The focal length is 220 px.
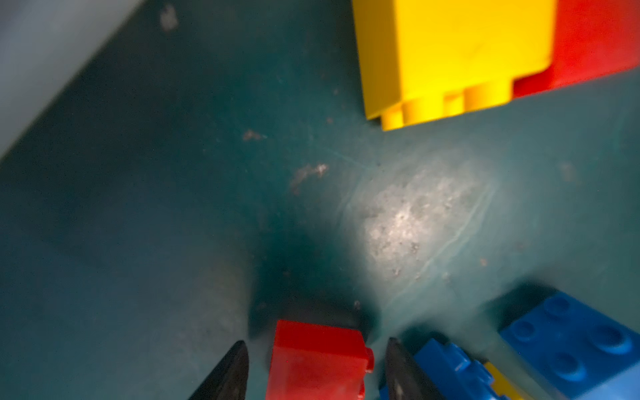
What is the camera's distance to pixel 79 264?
0.09m

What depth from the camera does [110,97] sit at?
7.4cm

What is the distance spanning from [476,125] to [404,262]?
0.06 m

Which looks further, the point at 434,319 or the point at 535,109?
the point at 434,319

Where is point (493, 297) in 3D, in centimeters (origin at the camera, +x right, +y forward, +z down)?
(8.0, 10.1, 3.5)

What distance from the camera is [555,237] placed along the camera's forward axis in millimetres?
93

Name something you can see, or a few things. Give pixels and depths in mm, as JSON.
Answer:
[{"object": "small red lego", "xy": [318, 360], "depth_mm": 86}]

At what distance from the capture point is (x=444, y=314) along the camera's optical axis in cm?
10.2

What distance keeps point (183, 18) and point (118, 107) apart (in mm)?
35

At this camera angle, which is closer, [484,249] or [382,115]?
[382,115]

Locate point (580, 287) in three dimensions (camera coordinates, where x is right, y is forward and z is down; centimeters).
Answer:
(11.9, 10.1, 3.0)

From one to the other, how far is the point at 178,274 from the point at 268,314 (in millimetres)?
41

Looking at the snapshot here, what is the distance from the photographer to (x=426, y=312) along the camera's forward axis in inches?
4.02

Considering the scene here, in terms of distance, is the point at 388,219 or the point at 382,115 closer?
the point at 382,115

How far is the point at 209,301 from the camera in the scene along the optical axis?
97 millimetres

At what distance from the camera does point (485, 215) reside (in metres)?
0.09

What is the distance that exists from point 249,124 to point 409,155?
58mm

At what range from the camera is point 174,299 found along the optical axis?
0.315 feet
